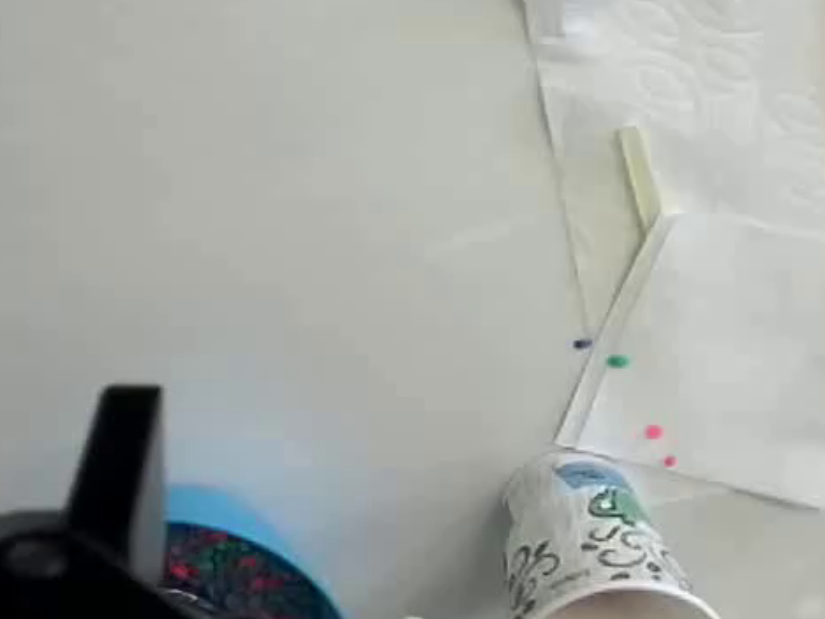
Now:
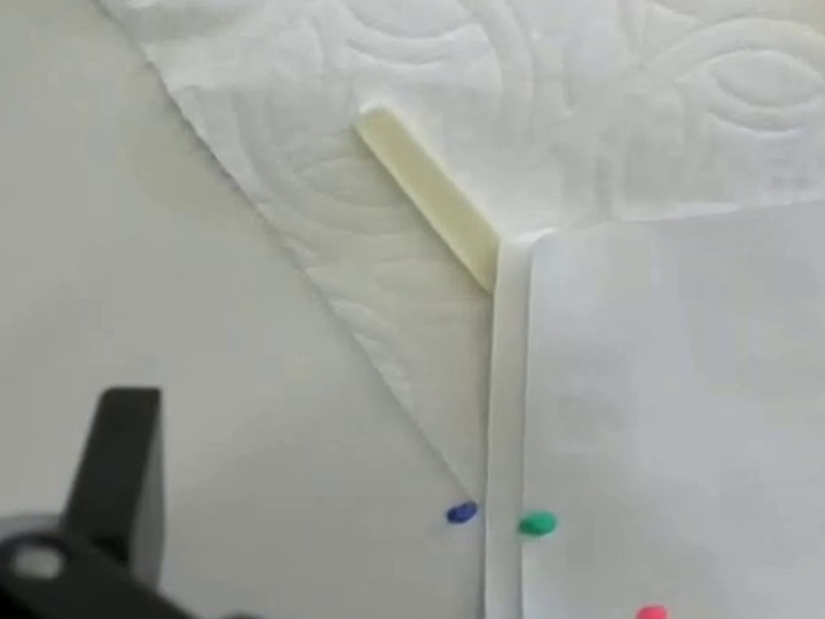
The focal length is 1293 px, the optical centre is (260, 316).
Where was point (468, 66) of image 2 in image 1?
[679, 121]
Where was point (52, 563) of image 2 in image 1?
on the gripper
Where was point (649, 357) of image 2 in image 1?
[705, 291]
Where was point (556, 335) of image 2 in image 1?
[666, 265]
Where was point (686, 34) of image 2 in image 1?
[781, 140]
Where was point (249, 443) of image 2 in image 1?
[498, 271]
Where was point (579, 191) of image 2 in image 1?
[705, 197]
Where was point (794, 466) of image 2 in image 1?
[752, 371]
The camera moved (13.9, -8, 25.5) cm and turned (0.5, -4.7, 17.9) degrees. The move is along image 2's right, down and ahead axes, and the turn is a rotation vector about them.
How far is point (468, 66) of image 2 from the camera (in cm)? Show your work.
Same point in image 1: (679, 121)
Lens distortion: small
Corrected for the turn = (679, 121) rotated by (-0.5, 4.7, -17.9) degrees = (715, -12)
Shift in x = 715 − 468 = 247 px
Pixels from centre = 715 − 260 = 455 px
Depth = (focal length × move right − pixels from centre × move ahead) / shift = (1293 × 13.9 − 455 × 25.5) / 247 = (17972.7 − 11602.5) / 247 = 6370.2 / 247 = 25.8 cm
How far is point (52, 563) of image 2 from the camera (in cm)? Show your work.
Same point in image 1: it moves with the camera, so can't triangulate
Depth ≈ 11.8 cm
